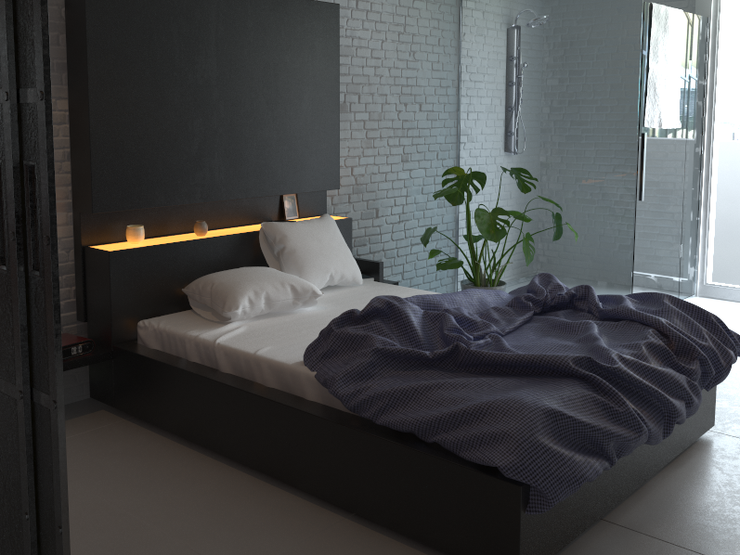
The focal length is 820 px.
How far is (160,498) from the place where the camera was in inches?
120

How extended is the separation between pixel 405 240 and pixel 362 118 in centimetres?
99

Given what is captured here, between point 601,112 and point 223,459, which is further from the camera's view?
point 601,112

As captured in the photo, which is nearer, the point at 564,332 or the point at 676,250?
the point at 564,332

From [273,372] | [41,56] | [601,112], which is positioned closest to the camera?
[41,56]

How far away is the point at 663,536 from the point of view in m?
2.83

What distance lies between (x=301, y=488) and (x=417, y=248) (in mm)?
3130

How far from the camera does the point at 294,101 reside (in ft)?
15.1

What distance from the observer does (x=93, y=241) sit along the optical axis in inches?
153

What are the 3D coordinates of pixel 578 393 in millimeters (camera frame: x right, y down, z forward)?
(662, 364, 2663)

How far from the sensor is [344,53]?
16.8 ft

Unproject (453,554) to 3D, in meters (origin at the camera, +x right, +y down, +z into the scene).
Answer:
(0.26, 0.85, 2.63)

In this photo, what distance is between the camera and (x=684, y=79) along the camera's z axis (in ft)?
18.9

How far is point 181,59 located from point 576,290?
2.19m

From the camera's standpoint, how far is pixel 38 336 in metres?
2.00

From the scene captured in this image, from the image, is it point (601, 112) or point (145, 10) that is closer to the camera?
point (145, 10)

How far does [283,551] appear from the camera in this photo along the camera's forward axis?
2709 mm

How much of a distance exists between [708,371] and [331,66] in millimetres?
2743

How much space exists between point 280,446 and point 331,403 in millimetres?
260

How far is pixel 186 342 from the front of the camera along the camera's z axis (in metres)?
3.58

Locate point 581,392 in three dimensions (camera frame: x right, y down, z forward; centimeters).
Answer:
(67, 36, 267)

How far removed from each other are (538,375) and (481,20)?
3.78 m

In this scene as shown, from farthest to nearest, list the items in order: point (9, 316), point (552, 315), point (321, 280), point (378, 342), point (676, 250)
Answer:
point (676, 250), point (321, 280), point (552, 315), point (378, 342), point (9, 316)
